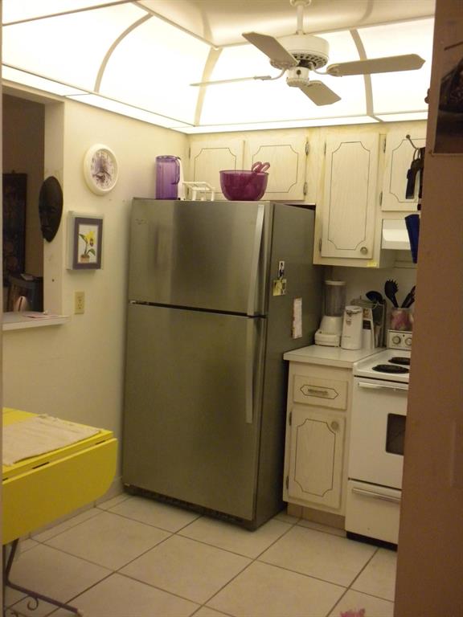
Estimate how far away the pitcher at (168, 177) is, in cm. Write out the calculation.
Edges: (168, 155), (168, 200)
Real span ≈ 25.1 cm
Span in the image = 200 - 155 = 45 px
Focal length ≈ 660 px
Distance = focal length · real span / span in the image = 660 · 25.1 / 45 = 368.1 cm
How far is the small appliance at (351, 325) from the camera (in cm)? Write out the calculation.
Edges: (354, 305), (350, 350)
Real span ≈ 25.5 cm
Span in the image = √((354 - 350)² + (350 - 305)²) = 45 px
Distance = focal length · real span / span in the image = 660 · 25.5 / 45 = 374.0 cm
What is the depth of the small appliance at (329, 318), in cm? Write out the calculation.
Edges: (334, 280), (326, 346)
Real span ≈ 38.5 cm
Span in the image = √((334 - 326)² + (346 - 280)²) = 66 px
Distance = focal length · real span / span in the image = 660 · 38.5 / 66 = 385.0 cm
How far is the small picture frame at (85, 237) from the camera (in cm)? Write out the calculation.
Edges: (84, 214), (84, 270)
Real span ≈ 28.3 cm
Span in the image = 270 - 214 = 56 px
Distance = focal length · real span / span in the image = 660 · 28.3 / 56 = 333.5 cm
